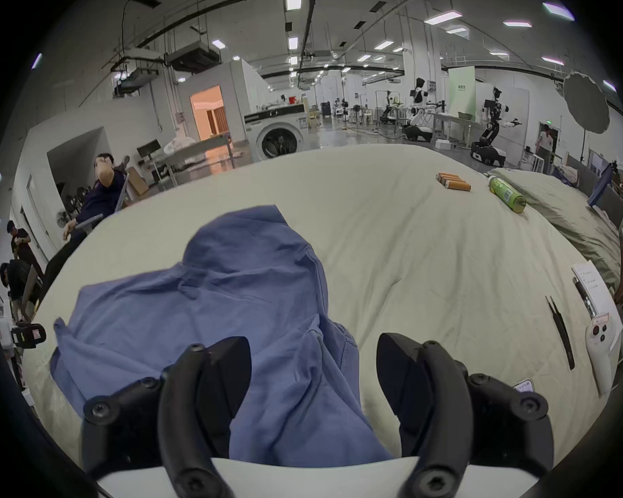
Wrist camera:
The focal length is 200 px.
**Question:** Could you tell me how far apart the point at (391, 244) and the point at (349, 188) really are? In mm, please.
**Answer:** 219

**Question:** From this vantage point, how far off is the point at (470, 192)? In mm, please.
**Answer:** 386

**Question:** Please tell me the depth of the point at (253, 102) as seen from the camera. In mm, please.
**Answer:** 5313

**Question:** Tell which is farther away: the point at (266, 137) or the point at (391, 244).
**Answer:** point at (266, 137)

